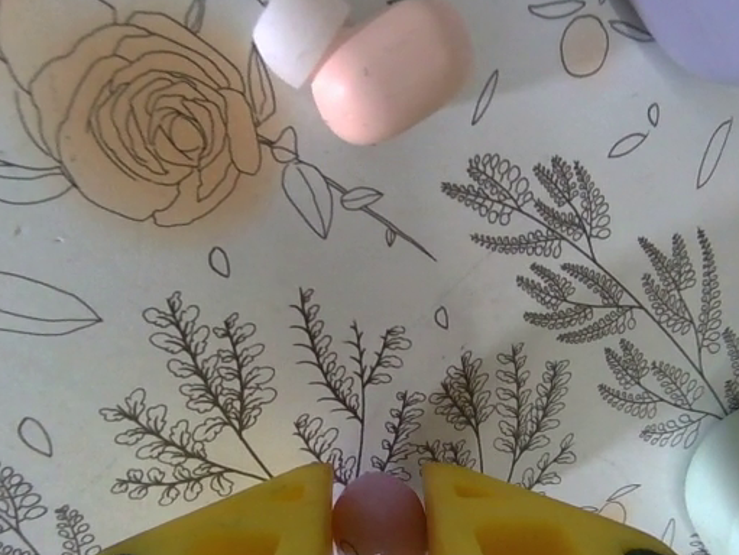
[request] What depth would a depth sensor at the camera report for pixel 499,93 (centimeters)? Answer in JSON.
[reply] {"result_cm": 8.7}
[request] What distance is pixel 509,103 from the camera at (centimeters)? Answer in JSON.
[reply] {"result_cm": 8.8}
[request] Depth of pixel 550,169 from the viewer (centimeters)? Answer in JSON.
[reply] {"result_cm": 9.3}
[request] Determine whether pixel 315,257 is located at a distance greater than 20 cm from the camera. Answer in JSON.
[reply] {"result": false}
